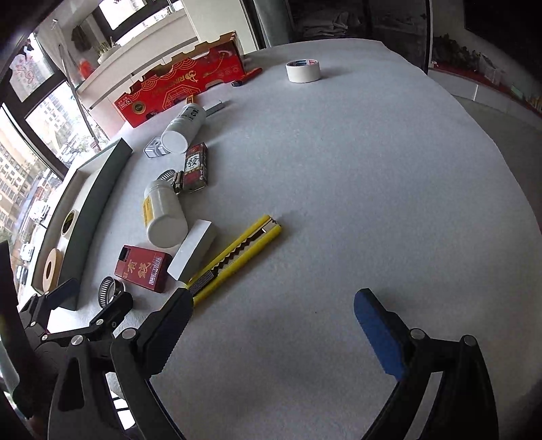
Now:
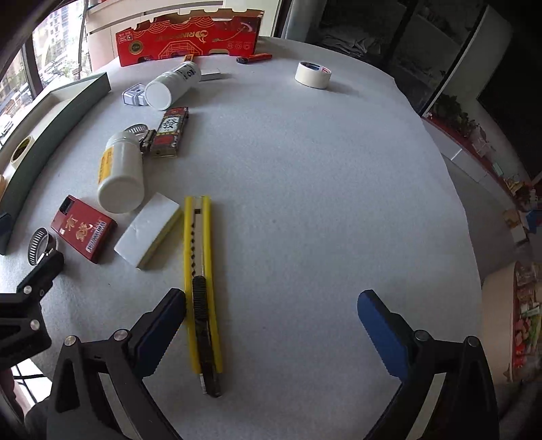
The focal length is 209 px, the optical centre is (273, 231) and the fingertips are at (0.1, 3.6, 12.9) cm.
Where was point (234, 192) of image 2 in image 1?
[263, 199]
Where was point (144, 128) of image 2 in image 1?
[172, 173]
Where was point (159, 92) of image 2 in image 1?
[173, 139]
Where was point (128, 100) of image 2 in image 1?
[151, 153]
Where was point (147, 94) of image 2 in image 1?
[164, 143]
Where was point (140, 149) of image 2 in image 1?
[174, 190]
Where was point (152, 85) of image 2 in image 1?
[166, 135]
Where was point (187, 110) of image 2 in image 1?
[204, 145]
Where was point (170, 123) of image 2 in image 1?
[192, 160]
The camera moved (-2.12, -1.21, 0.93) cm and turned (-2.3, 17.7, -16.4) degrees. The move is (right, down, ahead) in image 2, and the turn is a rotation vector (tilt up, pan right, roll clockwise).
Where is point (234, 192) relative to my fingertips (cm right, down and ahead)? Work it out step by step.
Same point in image 1: (263, 199)
Lens distortion: small
Corrected for the turn = (263, 199) rotated by (2.3, -17.7, 16.4) degrees = (207, 177)
Disparity in x = 207 - 234 = -27 px
Pixels from centre = 207 - 273 = -66 px
Depth = (focal length × move right - pixels from centre × move ahead) / disparity = (209 × (-2.12) - (-66) × 0.93) / (-27) = (-443.08 - (-61.38)) / (-27) = -381.7 / (-27) = 14.1 cm
Right of the camera = (x - centre x) × depth / focal length = (234 - 273) × 14.1 / 209 = -2.6 cm
Down from the camera = (y - centre y) × depth / focal length = (192 - 231) × 14.1 / 209 = -2.6 cm
From the fingertips = (right, down, depth) - fingertips = (-2.6, -2.6, 14.1) - (0.1, 3.6, 12.9) = (-2.7, -6.2, 1.2) cm
If I closed now, would that point be between the fingertips? no
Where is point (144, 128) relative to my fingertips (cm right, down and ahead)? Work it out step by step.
Same point in image 1: (172, 173)
Lens distortion: too large to triangulate
Estimated depth ≈ 15.1 cm
Right of the camera ≈ -12.1 cm
Down from the camera ≈ -9.6 cm
From the fingertips = (right, down, depth) - fingertips = (-12.1, -9.6, 15.1) - (0.1, 3.6, 12.9) = (-12.2, -13.2, 2.2) cm
If I closed now, would that point be between the fingertips? no
